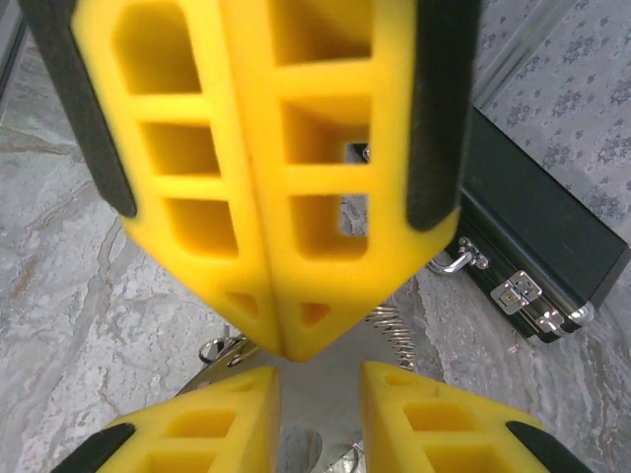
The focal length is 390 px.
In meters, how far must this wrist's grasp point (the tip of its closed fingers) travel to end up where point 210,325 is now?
0.162

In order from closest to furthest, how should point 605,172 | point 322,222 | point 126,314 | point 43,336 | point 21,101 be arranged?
point 322,222 < point 43,336 < point 126,314 < point 21,101 < point 605,172

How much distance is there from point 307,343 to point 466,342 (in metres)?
0.301

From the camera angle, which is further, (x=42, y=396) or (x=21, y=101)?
(x=21, y=101)

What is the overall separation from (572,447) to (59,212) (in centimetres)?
41.1

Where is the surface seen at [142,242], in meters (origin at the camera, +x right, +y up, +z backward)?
(-0.027, -0.001, -0.058)

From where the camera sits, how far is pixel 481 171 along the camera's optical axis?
399 millimetres

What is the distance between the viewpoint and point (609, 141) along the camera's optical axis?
0.578 m

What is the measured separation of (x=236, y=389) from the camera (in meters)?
0.078

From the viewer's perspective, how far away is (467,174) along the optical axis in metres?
0.380

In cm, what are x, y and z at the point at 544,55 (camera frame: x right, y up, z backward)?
(40.4, 32.2, -67.5)

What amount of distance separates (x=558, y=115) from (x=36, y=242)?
29.31 inches

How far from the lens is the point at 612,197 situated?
0.571 m

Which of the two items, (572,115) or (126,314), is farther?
(572,115)

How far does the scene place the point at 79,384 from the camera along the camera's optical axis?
0.191m

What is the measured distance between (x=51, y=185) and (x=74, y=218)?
0.032m

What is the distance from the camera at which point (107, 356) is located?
0.205m

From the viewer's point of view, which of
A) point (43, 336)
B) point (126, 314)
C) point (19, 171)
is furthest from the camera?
point (19, 171)

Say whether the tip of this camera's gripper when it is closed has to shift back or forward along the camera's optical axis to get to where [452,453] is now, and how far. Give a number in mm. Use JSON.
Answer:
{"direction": "back", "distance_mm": 34}

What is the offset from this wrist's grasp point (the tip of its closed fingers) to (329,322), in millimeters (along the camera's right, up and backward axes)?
(1, 22, 35)

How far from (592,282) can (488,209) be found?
11.2 cm

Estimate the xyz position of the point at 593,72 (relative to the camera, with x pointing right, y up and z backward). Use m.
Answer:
(0.438, 0.261, -0.605)

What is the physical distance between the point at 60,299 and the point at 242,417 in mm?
196

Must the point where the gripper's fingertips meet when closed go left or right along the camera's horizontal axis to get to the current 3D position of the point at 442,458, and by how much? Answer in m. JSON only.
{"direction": "right", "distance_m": 0.018}

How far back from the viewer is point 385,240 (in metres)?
0.048

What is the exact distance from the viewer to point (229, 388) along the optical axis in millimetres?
78

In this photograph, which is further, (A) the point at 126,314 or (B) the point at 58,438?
(A) the point at 126,314
